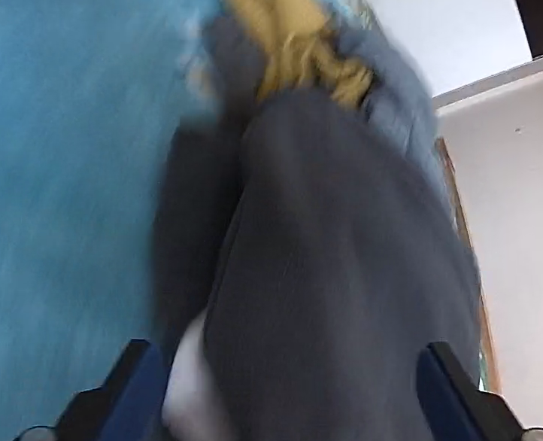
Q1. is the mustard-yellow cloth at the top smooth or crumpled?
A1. crumpled and bunched up

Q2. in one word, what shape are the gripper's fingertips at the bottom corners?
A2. rounded

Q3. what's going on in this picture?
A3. a blurry, tilted close-up of dark grey fabric lying on a blue surface, with more cloth piled behind it and gripper fingers at the bottom corners.

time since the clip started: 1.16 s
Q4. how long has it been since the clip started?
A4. it's been 1.16 seconds since the clip started.

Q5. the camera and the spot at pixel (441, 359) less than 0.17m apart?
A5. yes

